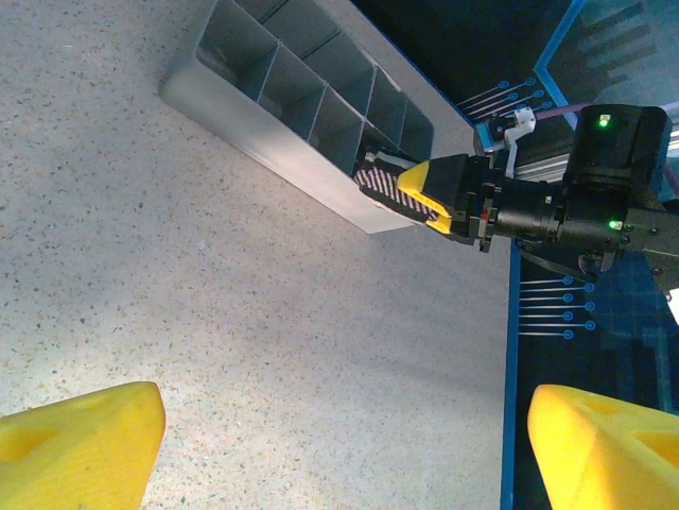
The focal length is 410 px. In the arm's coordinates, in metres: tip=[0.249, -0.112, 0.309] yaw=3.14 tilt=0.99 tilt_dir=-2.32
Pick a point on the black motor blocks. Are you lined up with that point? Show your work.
Black motor blocks: pixel (621, 158)
Spot straight below the gripper: (53, 353)
Gap right in the picture ≈ 0.310 m
Gap up in the picture ≈ 0.153 m
Picture right, in the arm's axes = (cos(yaw), sin(yaw)) = (cos(3.14), sin(3.14)) = (-1.000, 0.002)
Picture up, in the arm's axes = (-sin(yaw), cos(yaw)) = (-0.002, -1.000)
Move = gap right · picture right + gap up · picture up = 0.310 · (-1.000, 0.002) + 0.153 · (-0.002, -1.000) = (-0.310, -0.152) m
Goal = tip + move = (0.249, -0.112) + (-0.310, -0.152) = (-0.061, -0.264) m
Distance to move = √((-0.310)² + (-0.152)²) = 0.345 m
Lined up (within 0.02 m)? 0.345 ≥ 0.02, so no
